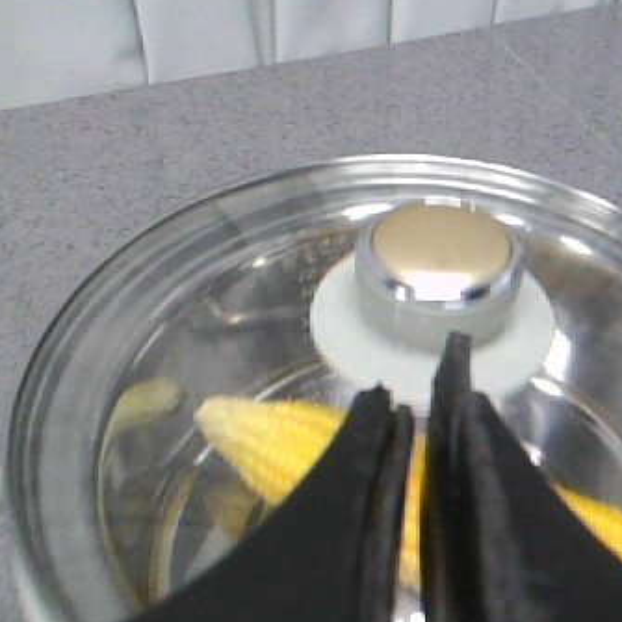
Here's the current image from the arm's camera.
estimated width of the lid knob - 42 millimeters.
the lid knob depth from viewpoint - 235 millimeters.
